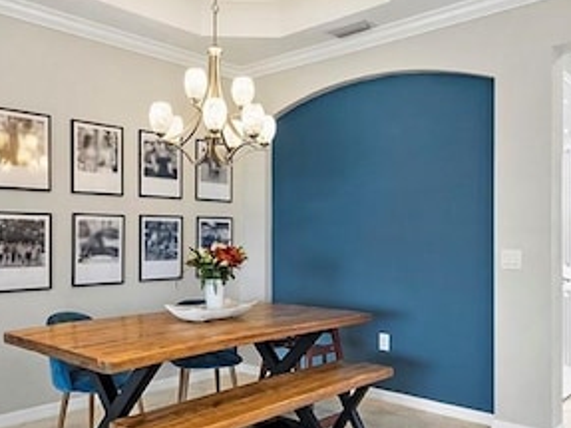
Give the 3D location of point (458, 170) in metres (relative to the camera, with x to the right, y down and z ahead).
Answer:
(1.19, -0.29, 4.03)

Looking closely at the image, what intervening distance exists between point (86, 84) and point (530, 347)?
11.4 feet

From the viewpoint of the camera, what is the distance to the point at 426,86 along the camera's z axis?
422 centimetres

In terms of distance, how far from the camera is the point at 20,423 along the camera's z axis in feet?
11.5

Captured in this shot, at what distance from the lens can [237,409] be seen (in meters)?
2.50

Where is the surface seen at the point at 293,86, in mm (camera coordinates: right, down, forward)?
(51, -1065, 4865)

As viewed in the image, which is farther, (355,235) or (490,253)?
(355,235)

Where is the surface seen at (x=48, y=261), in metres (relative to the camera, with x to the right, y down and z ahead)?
(-1.63, 0.33, 3.73)

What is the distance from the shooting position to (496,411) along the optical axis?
3.64 metres

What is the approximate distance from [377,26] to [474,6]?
2.22ft

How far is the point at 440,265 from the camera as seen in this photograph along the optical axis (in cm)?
408

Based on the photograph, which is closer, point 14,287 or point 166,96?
point 14,287

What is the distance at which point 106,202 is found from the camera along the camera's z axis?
4105 mm

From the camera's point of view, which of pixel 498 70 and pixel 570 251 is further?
pixel 570 251

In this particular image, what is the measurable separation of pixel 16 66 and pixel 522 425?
3964 mm

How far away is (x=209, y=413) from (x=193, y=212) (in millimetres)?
2523

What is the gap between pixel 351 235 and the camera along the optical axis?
4.56m

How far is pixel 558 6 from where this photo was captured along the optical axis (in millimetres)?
3525

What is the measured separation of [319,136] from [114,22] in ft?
6.06

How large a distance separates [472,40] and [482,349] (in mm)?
2055

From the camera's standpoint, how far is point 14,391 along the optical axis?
11.5 feet
